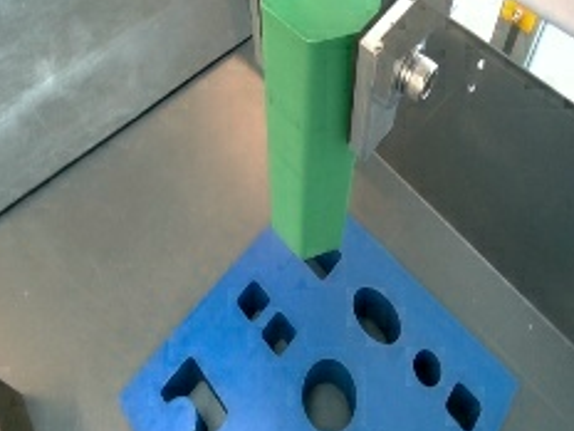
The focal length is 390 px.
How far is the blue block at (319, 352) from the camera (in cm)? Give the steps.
Physical size ≈ 27.7 cm
Endpoints: (157, 352), (488, 352)
Size in the image = 488 - 157 = 331 px
Distance from the camera = focal length * physical size / size in the image = 390 * 27.7 / 331 = 32.6 cm
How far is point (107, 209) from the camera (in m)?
0.45
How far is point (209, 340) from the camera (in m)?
0.33
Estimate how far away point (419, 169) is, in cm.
44.3
